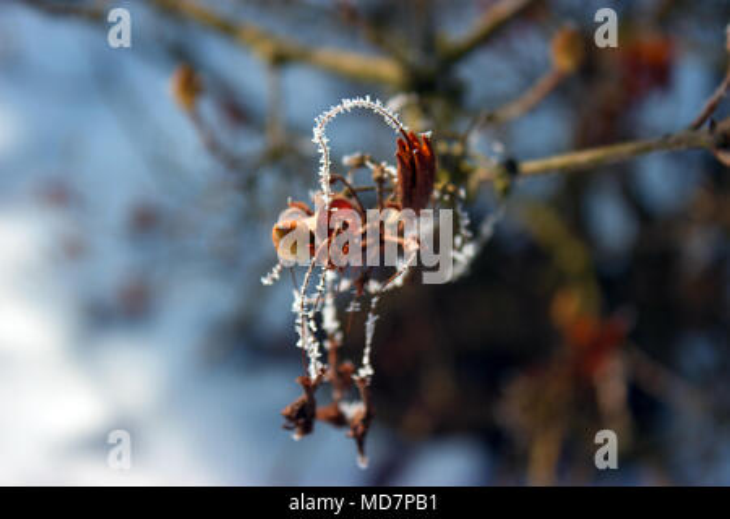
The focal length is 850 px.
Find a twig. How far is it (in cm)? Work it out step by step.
Pixel: (521, 101)
Endpoints: (466, 135), (566, 75)
Size in the image = sqrt((566 - 466)**2 + (135 - 75)**2) = 117 px
Physical size ~ 2.4 cm
Depth = focal length * physical size / size in the image = 850 * 2.4 / 117 = 17.4 cm
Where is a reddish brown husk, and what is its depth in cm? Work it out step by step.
Pixel: (416, 171)
Endpoints: (414, 133), (414, 210)
Size in the image = 210 - 133 = 77 px
Physical size ~ 1.1 cm
Depth = focal length * physical size / size in the image = 850 * 1.1 / 77 = 12.1 cm
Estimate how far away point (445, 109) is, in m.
0.191
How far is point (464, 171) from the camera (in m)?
0.140
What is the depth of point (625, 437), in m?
0.230
